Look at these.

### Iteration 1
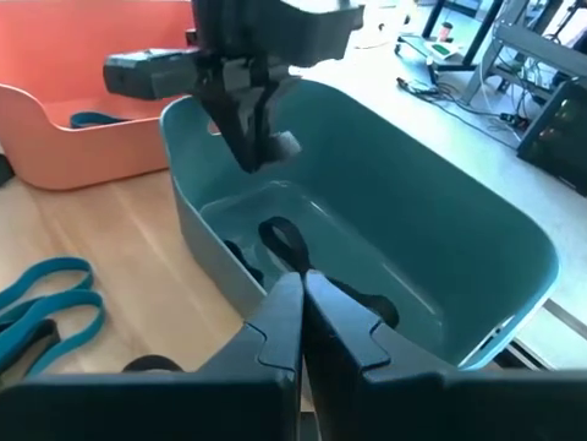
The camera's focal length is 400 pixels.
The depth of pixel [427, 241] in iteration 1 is 36 cm.
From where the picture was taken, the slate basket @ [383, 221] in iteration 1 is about 38 cm away.

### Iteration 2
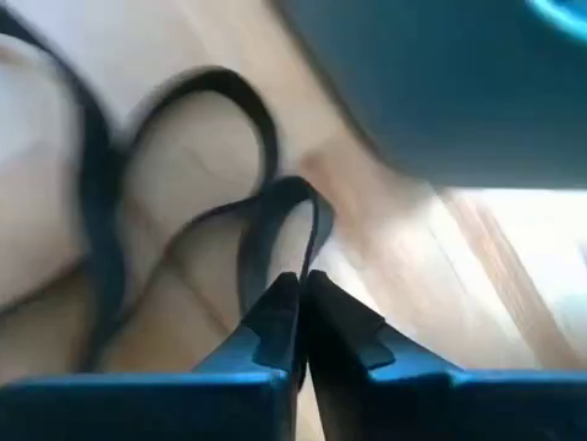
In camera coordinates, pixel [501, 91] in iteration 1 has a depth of 328 cm.
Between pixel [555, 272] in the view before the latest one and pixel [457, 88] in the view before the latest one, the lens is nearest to pixel [555, 272] in the view before the latest one.
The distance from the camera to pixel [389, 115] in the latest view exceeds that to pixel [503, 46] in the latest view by 4 cm.
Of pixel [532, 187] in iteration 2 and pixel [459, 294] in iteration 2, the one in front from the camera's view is pixel [532, 187] in iteration 2.
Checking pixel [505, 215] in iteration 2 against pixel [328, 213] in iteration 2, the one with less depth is pixel [328, 213] in iteration 2.
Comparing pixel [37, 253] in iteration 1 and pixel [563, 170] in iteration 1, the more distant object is pixel [563, 170] in iteration 1.
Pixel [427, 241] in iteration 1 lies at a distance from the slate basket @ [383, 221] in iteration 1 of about 5 cm.
